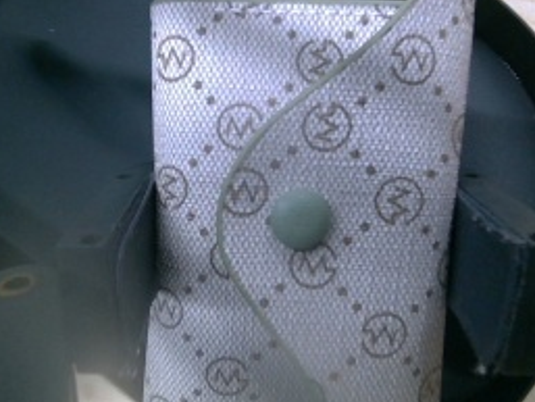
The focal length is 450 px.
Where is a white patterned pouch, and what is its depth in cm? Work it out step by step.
Pixel: (311, 88)
Opposite edges: (159, 189), (455, 196)
Size in the image = √((455 − 159)² + (196 − 189)²) = 296 px
True size ≈ 5.3 cm
Distance from the camera = focal length × true size / size in the image = 450 × 5.3 / 296 = 8.1 cm
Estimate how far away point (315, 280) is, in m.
0.08
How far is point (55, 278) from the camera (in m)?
0.07
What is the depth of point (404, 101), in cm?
7.5
